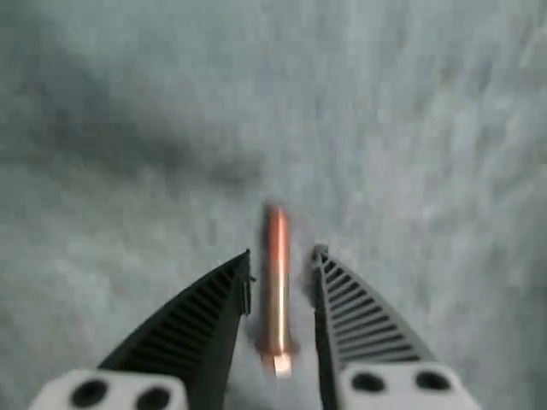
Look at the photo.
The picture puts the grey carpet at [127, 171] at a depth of one hundred sixty-nine millimetres.
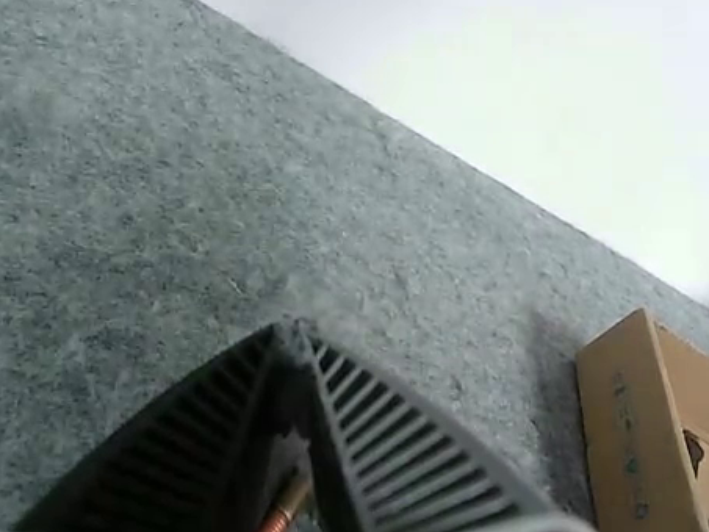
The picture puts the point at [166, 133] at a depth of three hundred twenty-four millimetres.
